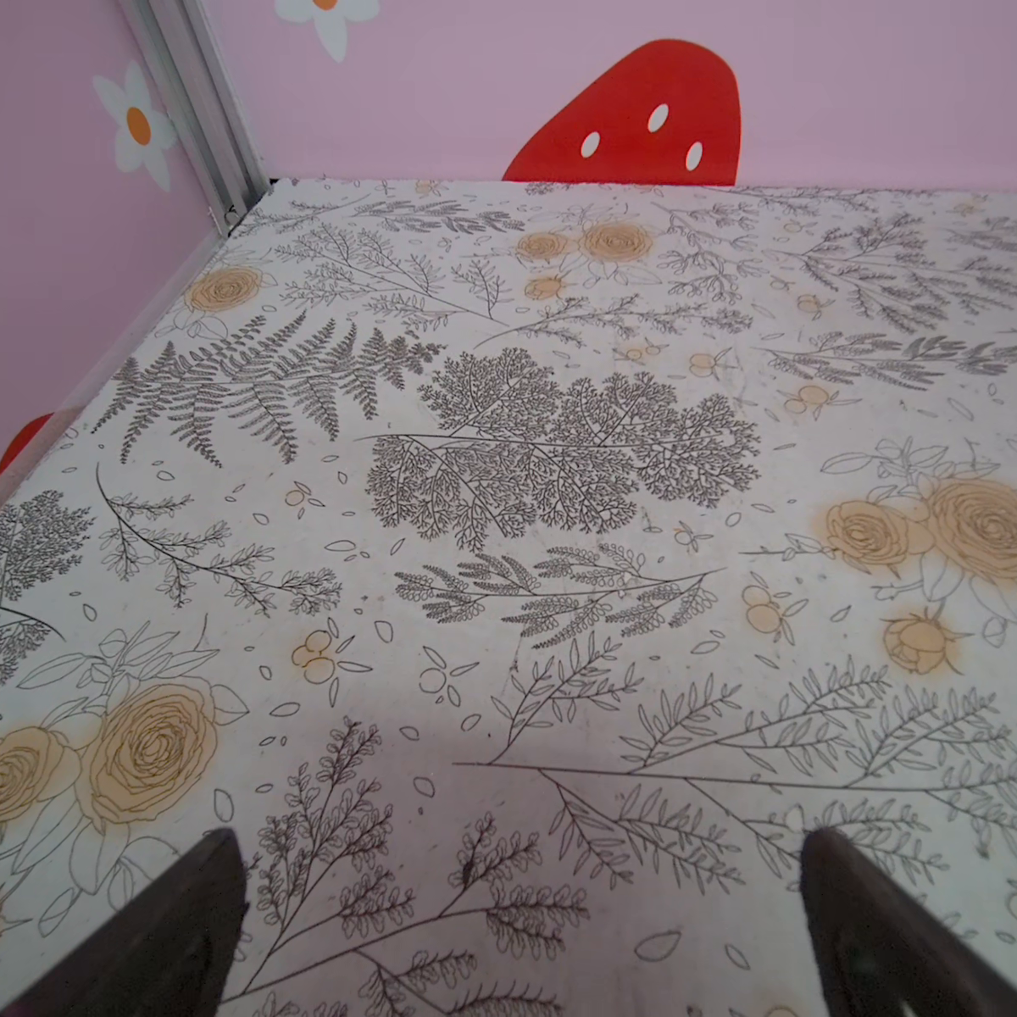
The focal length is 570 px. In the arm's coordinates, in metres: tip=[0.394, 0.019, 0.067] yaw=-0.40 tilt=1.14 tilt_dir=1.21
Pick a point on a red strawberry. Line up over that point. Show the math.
Red strawberry: at (654, 125)
Spot straight below the gripper: (543, 911)
Gap right in the picture ≈ 0.082 m
Gap up in the picture ≈ 0.382 m
Picture right, in the arm's axes = (cos(yaw), sin(yaw)) = (cos(-0.40), sin(-0.40)) = (0.921, -0.389)
Picture up, in the arm's axes = (-sin(yaw), cos(yaw)) = (0.389, 0.921)
Move = gap right · picture right + gap up · picture up = 0.082 · (0.921, -0.389) + 0.382 · (0.389, 0.921) = (0.224, 0.320) m
New position = tip + move = (0.394, 0.019) + (0.224, 0.320) = (0.618, 0.339) m
Distance to move = √(0.224² + 0.320²) = 0.391 m
Lined up to begin with (within 0.02 m)? 0.391 ≥ 0.02, so no
